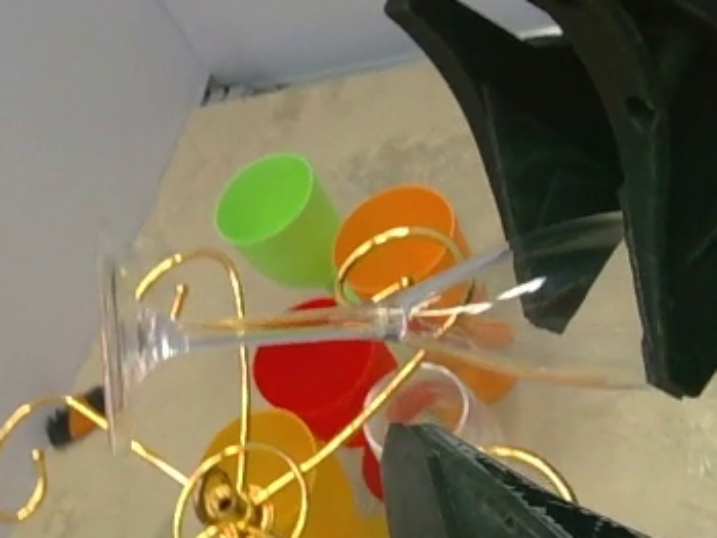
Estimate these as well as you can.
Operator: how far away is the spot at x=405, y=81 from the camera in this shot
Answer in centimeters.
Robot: approx. 93.4 centimeters
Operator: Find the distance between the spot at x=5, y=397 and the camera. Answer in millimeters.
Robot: approx. 790 millimeters
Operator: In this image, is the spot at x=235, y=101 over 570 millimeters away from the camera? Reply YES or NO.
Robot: YES
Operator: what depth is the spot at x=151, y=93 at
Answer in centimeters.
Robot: approx. 100.3 centimeters
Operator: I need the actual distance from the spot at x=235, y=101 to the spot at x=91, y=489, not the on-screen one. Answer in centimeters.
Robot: approx. 48.9 centimeters
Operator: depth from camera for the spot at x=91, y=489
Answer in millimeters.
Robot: approx. 776 millimeters
